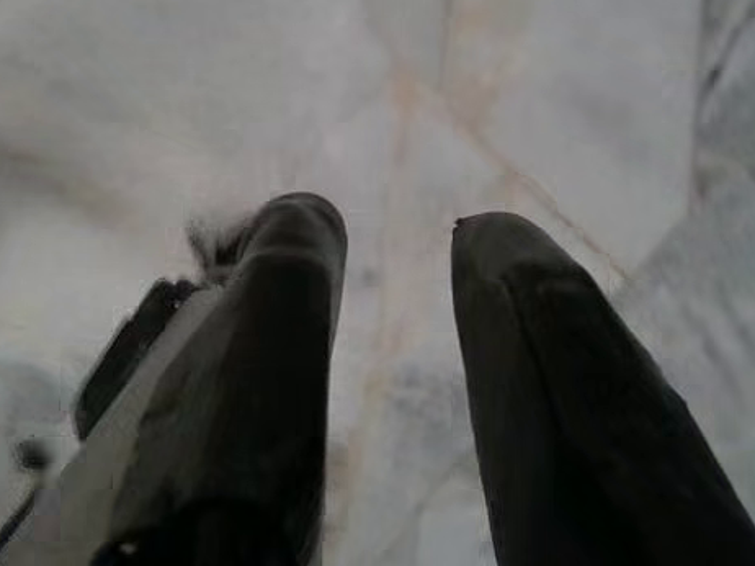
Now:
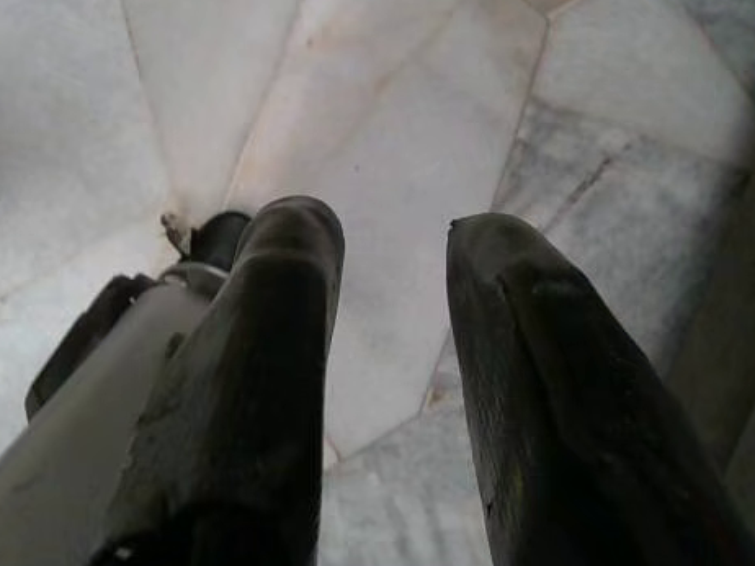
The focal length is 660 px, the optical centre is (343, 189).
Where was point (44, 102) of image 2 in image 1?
[250, 11]
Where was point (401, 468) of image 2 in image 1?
[687, 275]
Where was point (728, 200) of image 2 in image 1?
out of view
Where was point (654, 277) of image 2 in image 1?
out of view
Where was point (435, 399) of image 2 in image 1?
[702, 197]
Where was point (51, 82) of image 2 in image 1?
out of view
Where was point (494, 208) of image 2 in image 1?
out of view
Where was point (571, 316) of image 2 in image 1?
on the gripper
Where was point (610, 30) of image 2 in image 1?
out of view
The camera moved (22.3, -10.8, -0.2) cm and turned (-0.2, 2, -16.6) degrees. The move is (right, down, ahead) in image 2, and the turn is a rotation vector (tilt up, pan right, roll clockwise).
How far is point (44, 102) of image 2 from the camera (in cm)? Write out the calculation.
In image 1: (250, 11)
Lens distortion: small
Corrected for the turn = (250, 11) rotated by (0.2, -2, 16.6) degrees = (282, -15)
Parallax in x = 282 - 44 = 238 px
Pixels from centre = 282 - 343 = -61 px
Depth = (focal length × move right - pixels from centre × move ahead) / parallax = (660 × 22.3 - (-61) × (-0.2)) / 238 = (14718 - 12.2) / 238 = 14705.8 / 238 = 61.8 cm
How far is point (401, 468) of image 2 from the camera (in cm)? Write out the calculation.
In image 1: (687, 275)
Lens distortion: small
Corrected for the turn = (687, 275) rotated by (0.2, -2, 16.6) degrees = (621, 361)
Parallax in x = 621 - 401 = 220 px
Pixels from centre = 621 - 343 = 278 px
Depth = (focal length × move right - pixels from centre × move ahead) / parallax = (660 × 22.3 - 278 × (-0.2)) / 220 = (14718 - (-55.6)) / 220 = 14773.6 / 220 = 67.2 cm
